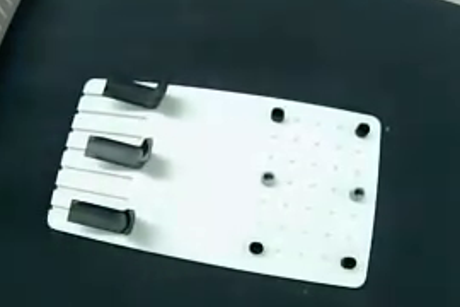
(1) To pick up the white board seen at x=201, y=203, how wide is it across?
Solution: 15.9 centimeters
